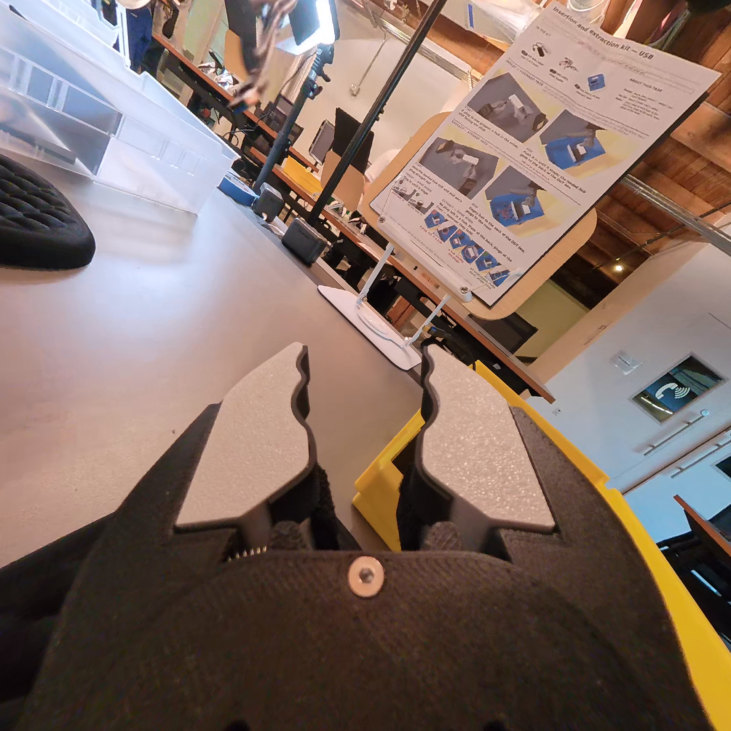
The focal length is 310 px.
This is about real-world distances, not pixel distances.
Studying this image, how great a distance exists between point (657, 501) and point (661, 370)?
5.542ft

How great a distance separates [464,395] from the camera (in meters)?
0.096

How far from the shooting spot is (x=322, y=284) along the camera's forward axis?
60.9cm

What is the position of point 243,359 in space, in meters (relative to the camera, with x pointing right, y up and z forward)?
(-0.106, 0.005, 0.266)

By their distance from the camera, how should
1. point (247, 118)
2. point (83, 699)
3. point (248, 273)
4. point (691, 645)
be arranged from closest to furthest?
point (83, 699), point (691, 645), point (248, 273), point (247, 118)

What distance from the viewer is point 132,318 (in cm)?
22.0

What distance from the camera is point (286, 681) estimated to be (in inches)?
1.56

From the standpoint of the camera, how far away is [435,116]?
529mm

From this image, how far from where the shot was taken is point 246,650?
42mm

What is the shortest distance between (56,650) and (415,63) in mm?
5955

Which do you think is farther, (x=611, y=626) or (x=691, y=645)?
(x=691, y=645)

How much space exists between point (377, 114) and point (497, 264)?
4.629 ft

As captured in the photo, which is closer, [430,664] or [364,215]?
[430,664]

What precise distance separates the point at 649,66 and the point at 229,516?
2.469 ft

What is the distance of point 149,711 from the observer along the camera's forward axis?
1.47 inches

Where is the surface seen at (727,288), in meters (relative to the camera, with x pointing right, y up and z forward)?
(4.027, 0.862, 3.413)

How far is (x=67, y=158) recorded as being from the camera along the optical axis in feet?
0.994
